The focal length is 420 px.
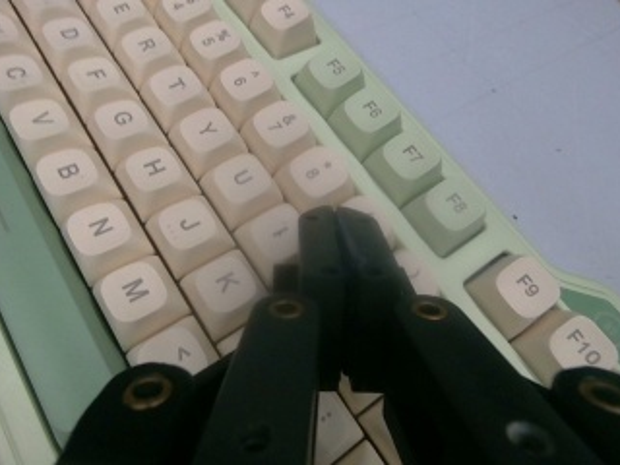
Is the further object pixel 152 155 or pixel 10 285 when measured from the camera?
pixel 152 155

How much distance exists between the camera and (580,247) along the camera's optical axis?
17.3cm

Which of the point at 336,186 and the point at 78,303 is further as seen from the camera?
the point at 336,186

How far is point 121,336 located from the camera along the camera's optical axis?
0.306 ft

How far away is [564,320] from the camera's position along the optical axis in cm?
10.8

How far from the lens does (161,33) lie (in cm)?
13.3

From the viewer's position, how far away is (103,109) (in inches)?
4.59

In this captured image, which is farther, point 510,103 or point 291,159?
point 510,103

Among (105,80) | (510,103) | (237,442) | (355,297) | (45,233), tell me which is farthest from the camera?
(510,103)

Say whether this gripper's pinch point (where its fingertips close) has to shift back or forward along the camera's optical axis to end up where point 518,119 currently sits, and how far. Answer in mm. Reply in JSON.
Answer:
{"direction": "forward", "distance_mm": 89}

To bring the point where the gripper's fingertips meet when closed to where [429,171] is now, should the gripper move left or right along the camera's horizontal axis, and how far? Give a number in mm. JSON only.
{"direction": "right", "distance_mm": 28}

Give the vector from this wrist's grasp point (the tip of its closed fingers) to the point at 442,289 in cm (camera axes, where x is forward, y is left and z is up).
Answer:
(0.2, -3.0, -0.9)

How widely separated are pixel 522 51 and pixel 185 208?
21.0 centimetres

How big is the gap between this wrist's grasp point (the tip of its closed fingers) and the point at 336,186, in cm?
1.9

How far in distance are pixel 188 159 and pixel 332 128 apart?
0.149ft

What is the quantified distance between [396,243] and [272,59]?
7.7cm

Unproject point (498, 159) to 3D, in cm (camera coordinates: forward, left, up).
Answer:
(18.6, -8.3, 3.2)

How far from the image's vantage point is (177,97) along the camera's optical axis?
0.405 feet

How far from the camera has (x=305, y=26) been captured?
0.464 feet

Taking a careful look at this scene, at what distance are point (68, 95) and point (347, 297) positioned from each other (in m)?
0.10

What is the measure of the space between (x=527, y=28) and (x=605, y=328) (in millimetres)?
192

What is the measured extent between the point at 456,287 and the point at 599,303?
0.142ft

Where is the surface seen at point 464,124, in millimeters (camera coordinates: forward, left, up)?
(192, -69, 49)

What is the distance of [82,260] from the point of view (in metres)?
0.10

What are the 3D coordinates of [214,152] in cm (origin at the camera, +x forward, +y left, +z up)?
(11.8, 2.7, 2.3)

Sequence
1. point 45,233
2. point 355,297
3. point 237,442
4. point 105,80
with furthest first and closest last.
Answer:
point 105,80 > point 45,233 > point 355,297 > point 237,442

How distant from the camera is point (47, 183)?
104 millimetres
